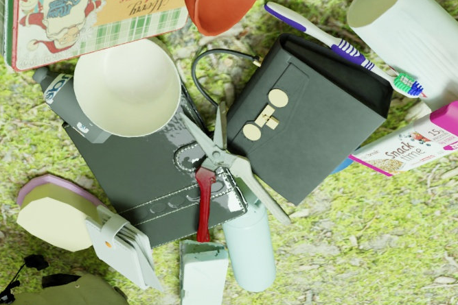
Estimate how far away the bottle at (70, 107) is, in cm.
72.3
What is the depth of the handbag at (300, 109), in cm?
71.7
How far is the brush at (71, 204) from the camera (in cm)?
90.3
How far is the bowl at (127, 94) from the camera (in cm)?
68.4
